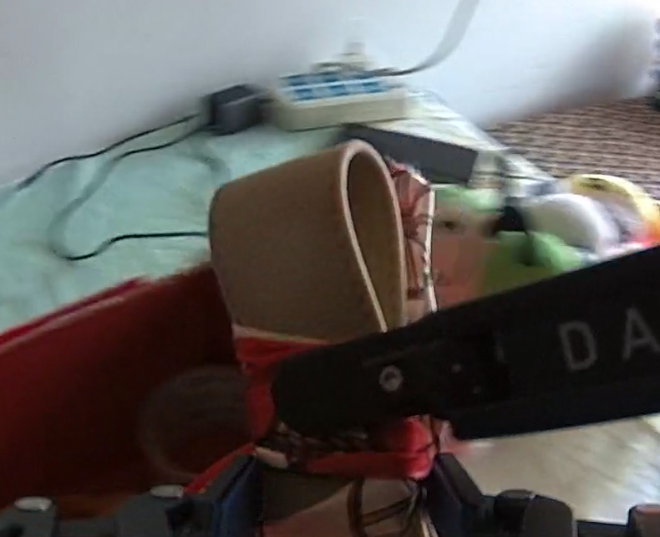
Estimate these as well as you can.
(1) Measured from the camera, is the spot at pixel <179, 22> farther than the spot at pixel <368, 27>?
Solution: No.
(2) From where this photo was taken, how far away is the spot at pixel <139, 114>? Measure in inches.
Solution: 27.6 inches.
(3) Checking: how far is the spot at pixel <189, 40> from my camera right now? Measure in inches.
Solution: 27.1 inches.
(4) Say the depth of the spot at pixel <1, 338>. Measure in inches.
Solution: 11.1 inches.
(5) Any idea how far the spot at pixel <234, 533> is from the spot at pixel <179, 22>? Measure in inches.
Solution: 26.3 inches.
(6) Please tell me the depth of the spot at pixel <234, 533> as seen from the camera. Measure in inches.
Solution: 4.3 inches.
